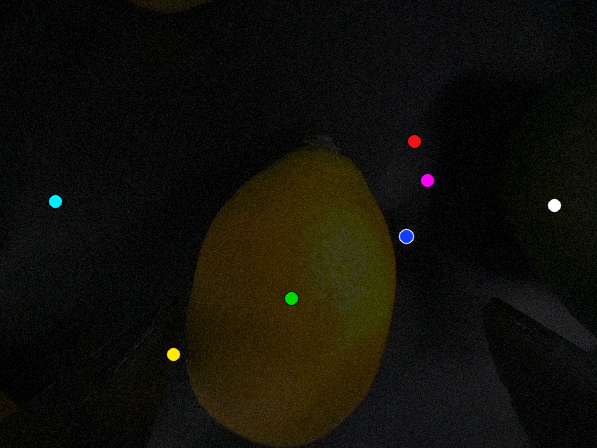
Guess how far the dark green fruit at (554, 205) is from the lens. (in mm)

83 millimeters

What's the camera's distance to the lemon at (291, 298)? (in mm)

80 millimeters

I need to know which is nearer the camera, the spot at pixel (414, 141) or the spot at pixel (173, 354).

the spot at pixel (173, 354)

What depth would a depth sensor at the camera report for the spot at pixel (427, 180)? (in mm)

122 millimeters

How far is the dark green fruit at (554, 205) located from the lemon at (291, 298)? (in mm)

62 millimeters

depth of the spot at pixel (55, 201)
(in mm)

144 millimeters

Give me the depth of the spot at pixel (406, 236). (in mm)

126 millimeters

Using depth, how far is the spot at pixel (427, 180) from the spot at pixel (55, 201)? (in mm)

139 millimeters

